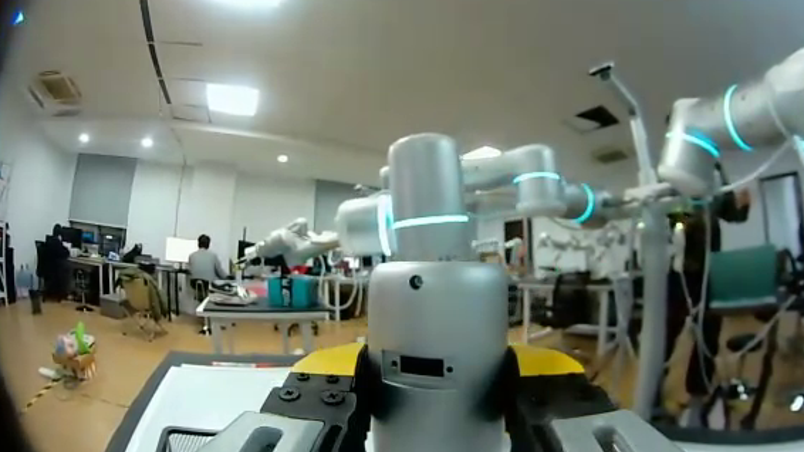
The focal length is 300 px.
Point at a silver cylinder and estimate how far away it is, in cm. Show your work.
Pixel: (431, 223)
Endpoints: (392, 202), (463, 194)
Apparent size = √((463 − 392)² + (202 − 194)²) = 71 px
Physical size ≈ 9.1 cm
Depth = focal length × physical size / apparent size = 300 × 9.1 / 71 = 38.5 cm
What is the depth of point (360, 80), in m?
2.525
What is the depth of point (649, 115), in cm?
274.0
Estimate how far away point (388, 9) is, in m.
1.678
